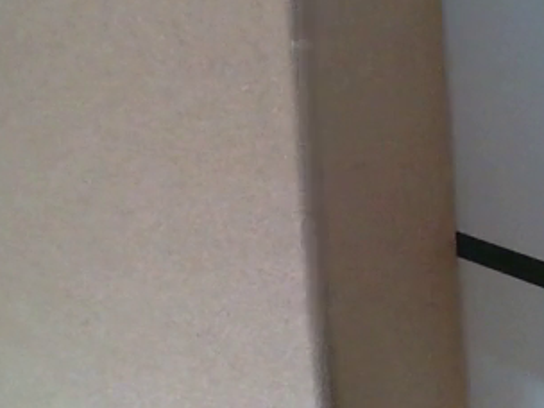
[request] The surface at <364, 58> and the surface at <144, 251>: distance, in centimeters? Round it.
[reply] The segment joining the surface at <364, 58> and the surface at <144, 251> has a length of 8 centimeters.
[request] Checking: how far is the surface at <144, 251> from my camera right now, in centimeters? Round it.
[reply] The surface at <144, 251> has a depth from the camera of 17 centimeters.
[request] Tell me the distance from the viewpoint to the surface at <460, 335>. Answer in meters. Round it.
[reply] In camera coordinates, the surface at <460, 335> has a depth of 0.11 meters.
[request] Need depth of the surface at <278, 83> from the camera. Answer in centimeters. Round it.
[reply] The surface at <278, 83> sits 14 centimeters from the camera.
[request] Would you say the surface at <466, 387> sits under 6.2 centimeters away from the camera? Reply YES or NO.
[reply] NO.
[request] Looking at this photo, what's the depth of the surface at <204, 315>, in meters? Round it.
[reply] The z-distance from the camera to the surface at <204, 315> is 0.15 meters.
